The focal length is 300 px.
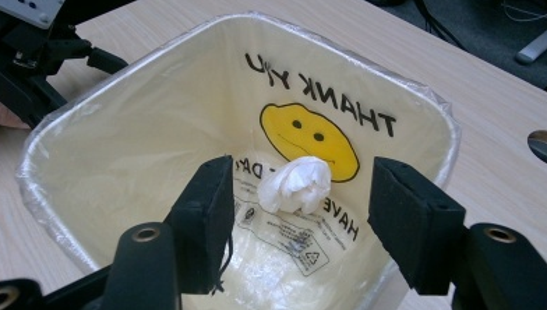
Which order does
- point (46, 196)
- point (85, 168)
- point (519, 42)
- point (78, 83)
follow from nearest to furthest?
point (46, 196) < point (85, 168) < point (78, 83) < point (519, 42)

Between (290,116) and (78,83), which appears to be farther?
(78,83)

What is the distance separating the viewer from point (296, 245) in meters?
0.25

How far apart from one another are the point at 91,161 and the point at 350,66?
0.15 m

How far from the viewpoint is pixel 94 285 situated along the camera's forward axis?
62 millimetres

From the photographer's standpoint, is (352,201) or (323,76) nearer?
(323,76)

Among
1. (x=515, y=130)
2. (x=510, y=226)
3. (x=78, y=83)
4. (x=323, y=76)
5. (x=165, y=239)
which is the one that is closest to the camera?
(x=165, y=239)

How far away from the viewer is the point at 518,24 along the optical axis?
152.2cm

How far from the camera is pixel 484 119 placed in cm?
33.8

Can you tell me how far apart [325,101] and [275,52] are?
0.05 meters

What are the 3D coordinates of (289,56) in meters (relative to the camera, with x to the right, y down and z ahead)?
(0.010, -0.064, 0.197)

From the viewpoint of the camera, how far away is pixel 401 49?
406 mm

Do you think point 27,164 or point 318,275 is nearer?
point 27,164

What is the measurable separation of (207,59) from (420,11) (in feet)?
5.62

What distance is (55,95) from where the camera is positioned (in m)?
0.27

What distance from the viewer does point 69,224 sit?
0.12m

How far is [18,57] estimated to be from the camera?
0.853 feet

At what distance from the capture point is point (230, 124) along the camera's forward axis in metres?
0.26

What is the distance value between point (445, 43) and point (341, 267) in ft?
1.15

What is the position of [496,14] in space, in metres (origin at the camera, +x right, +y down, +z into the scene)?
(1.159, -0.731, 1.567)

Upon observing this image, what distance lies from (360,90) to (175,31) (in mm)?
337

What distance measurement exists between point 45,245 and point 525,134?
0.48m

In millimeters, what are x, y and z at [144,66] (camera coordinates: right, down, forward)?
(-71, -49, 167)
